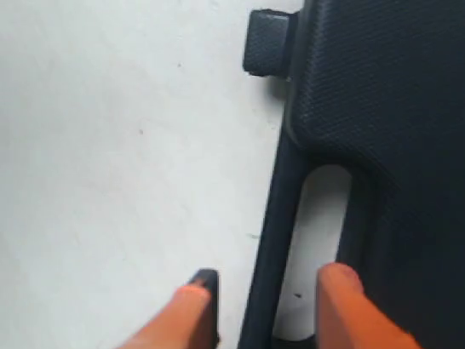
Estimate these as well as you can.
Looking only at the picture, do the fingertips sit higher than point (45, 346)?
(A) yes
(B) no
A
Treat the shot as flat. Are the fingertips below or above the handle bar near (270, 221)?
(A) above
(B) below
B
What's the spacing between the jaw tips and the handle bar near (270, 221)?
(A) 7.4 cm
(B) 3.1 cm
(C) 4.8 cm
C
